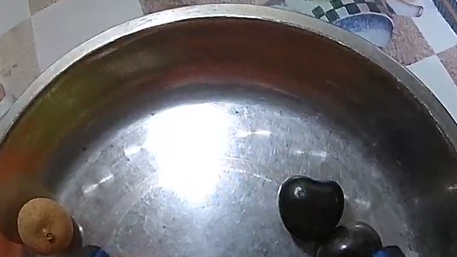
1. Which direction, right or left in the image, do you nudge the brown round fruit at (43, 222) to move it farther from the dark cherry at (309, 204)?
left
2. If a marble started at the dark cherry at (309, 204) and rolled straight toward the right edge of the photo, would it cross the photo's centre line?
no
